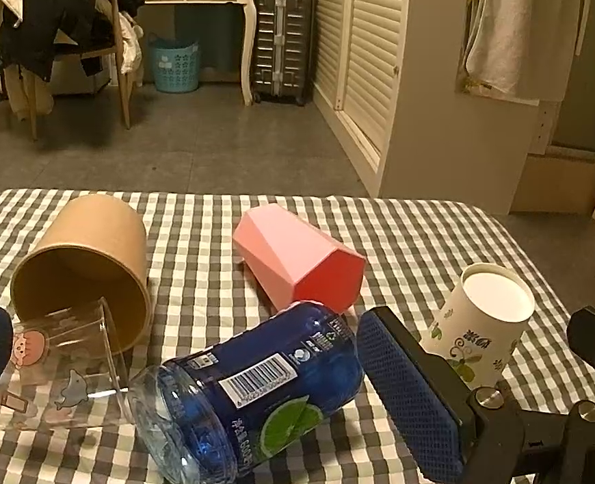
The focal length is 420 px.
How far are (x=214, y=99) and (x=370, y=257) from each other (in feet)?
7.140

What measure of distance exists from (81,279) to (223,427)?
14.3 cm

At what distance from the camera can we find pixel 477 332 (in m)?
0.225

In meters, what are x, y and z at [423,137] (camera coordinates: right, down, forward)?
(0.432, -0.327, 1.334)

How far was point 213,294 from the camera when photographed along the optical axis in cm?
31.9

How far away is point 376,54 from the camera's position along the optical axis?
1518 millimetres

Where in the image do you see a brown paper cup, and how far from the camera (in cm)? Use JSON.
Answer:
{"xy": [87, 275], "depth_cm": 24.4}

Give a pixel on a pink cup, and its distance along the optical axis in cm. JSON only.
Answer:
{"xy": [299, 258], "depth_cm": 27.9}

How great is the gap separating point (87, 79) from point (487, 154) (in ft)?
6.852

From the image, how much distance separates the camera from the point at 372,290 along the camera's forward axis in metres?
0.349

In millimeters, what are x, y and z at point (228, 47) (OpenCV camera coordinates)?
(-391, -1199, 2394)

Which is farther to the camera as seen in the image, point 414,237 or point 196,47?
point 196,47

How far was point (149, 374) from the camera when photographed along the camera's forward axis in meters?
0.186

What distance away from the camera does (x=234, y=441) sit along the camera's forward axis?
0.167 m

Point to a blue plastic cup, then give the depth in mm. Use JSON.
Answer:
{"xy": [254, 395], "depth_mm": 179}

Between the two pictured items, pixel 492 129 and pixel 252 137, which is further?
pixel 252 137

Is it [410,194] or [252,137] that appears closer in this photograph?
[410,194]

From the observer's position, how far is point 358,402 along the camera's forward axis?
258 millimetres

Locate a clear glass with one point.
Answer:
[56, 371]

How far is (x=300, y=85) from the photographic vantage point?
2311mm

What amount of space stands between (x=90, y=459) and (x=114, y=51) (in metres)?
1.863
